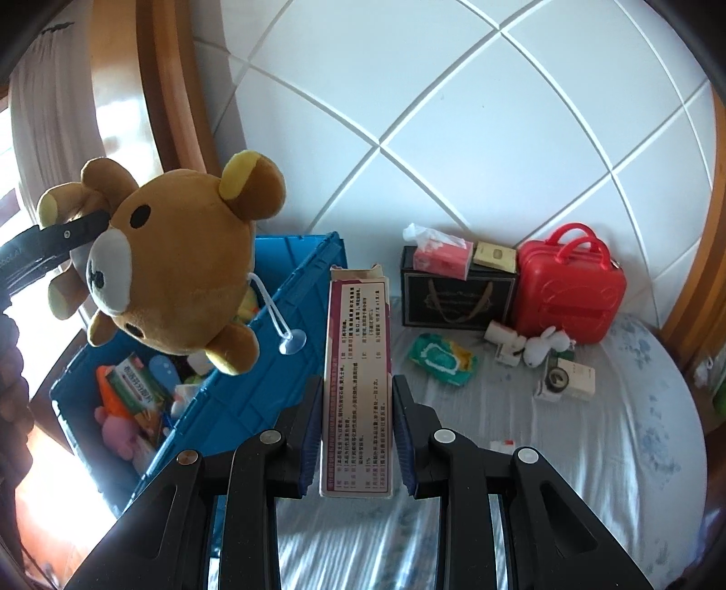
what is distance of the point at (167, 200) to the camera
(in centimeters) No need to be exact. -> 12 cm
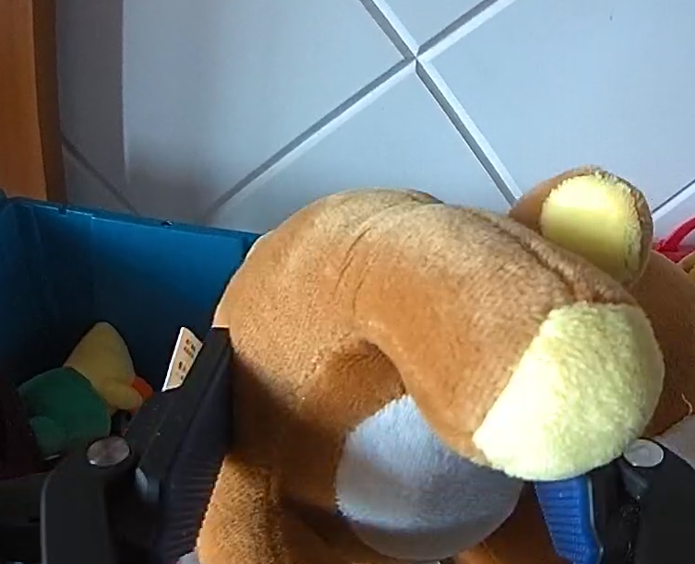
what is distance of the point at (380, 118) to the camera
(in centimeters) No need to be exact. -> 68 cm
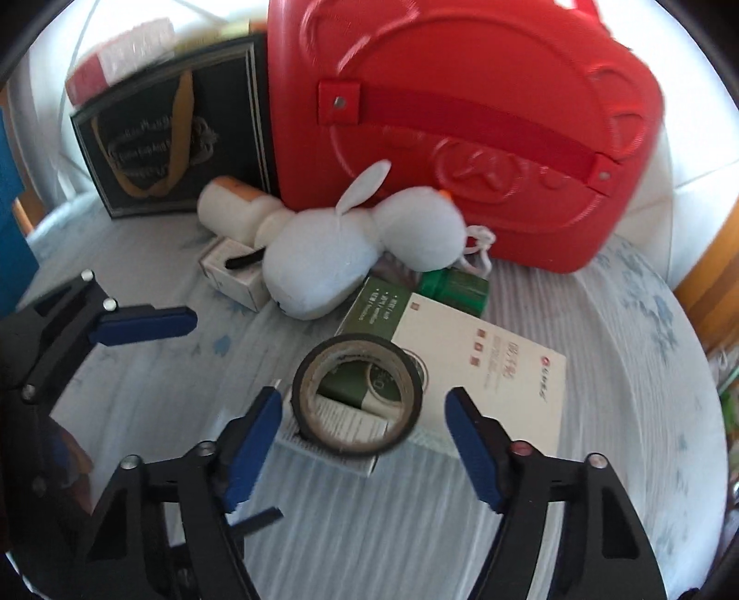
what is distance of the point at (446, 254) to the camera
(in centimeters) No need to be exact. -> 15 cm
